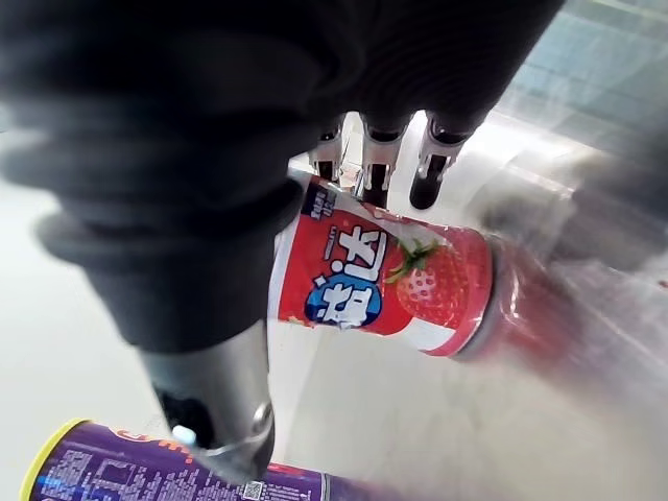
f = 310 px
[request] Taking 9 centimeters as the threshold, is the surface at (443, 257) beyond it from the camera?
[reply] Yes
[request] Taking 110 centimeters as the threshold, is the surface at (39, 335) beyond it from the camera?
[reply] No
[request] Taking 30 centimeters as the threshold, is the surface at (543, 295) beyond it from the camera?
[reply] No
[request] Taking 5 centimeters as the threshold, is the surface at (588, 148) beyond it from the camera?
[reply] Yes
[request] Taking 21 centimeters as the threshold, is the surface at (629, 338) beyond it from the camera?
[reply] No
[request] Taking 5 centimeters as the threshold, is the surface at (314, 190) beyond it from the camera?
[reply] Yes
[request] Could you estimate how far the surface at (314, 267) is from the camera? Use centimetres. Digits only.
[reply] 12.3
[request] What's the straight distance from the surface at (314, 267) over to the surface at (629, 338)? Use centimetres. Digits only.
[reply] 10.3
